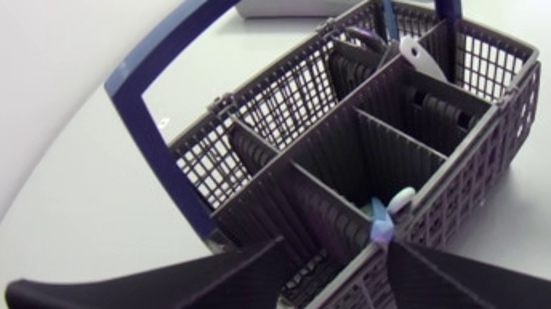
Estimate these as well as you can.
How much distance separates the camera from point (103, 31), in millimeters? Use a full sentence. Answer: Point (103, 31) has a depth from the camera of 636 millimeters.
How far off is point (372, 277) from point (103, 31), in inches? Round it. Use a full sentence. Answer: Point (372, 277) lies at a distance from point (103, 31) of about 27 inches.
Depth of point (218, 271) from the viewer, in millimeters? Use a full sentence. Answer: The range from the camera to point (218, 271) is 71 millimeters.
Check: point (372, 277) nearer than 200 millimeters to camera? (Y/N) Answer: Y
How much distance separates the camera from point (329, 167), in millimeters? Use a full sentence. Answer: The distance from the camera to point (329, 167) is 228 millimeters.
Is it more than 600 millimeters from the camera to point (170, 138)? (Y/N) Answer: N
